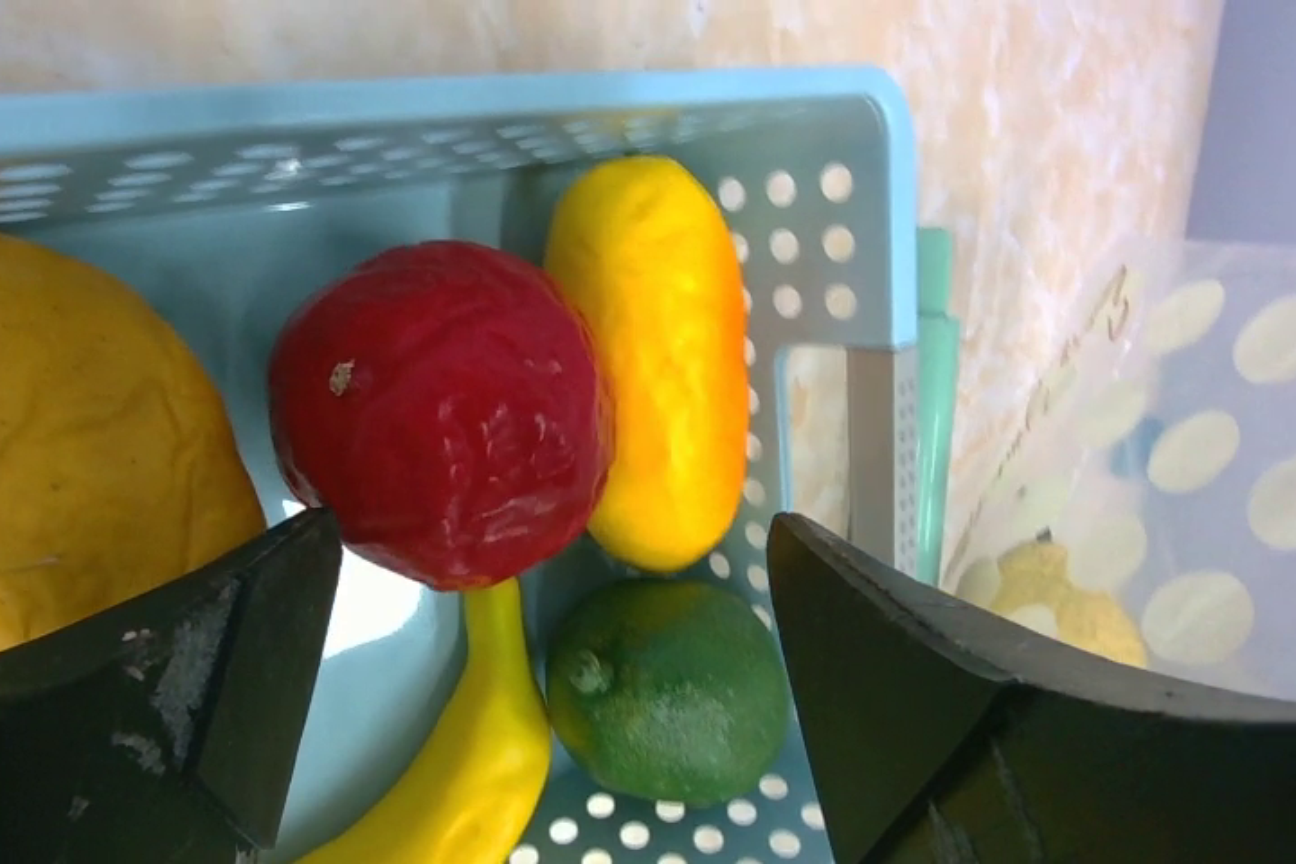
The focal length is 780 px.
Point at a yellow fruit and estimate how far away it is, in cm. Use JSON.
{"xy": [643, 265], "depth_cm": 18.1}
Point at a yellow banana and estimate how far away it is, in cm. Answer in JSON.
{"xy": [452, 814], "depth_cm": 19.8}
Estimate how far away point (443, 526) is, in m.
0.138
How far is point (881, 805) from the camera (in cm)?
9.7
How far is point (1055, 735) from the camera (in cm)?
6.3
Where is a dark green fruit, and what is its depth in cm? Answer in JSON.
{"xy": [665, 661], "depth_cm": 19.9}
